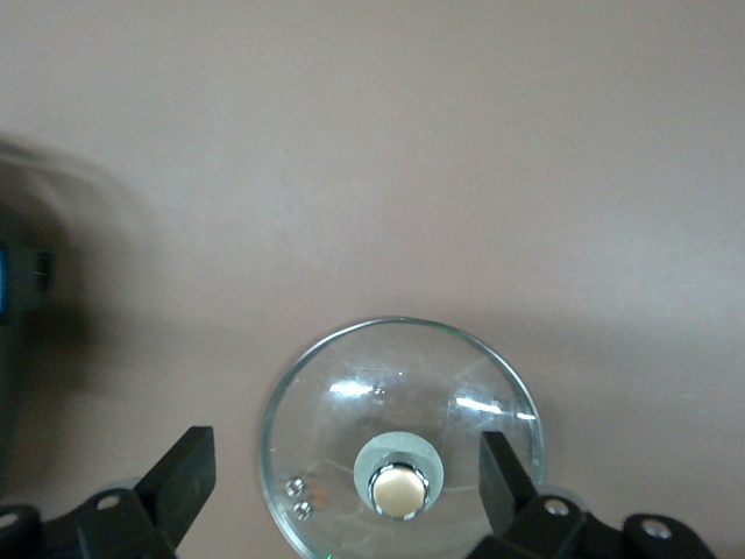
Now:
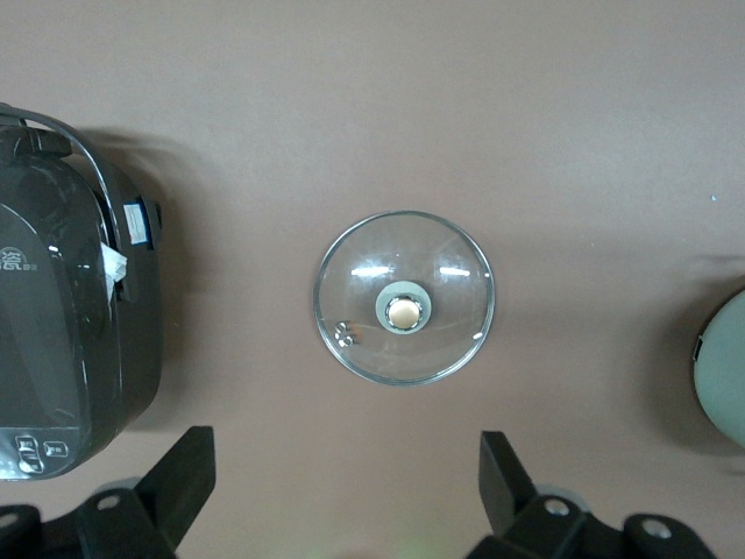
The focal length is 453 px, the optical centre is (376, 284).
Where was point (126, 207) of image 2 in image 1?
out of view
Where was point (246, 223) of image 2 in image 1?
[179, 300]
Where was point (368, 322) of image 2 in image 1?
[339, 479]
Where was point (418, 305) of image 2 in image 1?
[422, 478]
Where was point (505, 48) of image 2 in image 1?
[599, 106]
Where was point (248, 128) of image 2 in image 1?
[207, 164]
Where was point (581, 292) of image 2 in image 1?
[677, 483]
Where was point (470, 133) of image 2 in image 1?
[534, 218]
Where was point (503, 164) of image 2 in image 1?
[577, 271]
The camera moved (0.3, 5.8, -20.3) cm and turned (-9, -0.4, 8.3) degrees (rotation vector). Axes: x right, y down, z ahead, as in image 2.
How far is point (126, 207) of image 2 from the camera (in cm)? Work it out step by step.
In image 1: out of view, so can't triangulate
Depth by eye ≈ 48.5 cm
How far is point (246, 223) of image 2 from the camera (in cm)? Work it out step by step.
In image 1: (179, 300)
Lens distortion: small
Without the rotation = (179, 300) rotated by (9, 0.4, -8.3) degrees = (182, 257)
Parallax in x = 182 − 246 = -64 px
Pixels from centre = 182 − 376 = -194 px
Depth = (focal length × move right − pixels from centre × move ahead) / parallax = (453 × 0.3 − (-194) × (-20.3)) / (-64) = (135.9 − 3938.2) / (-64) = -3802.3 / (-64) = 59.4 cm
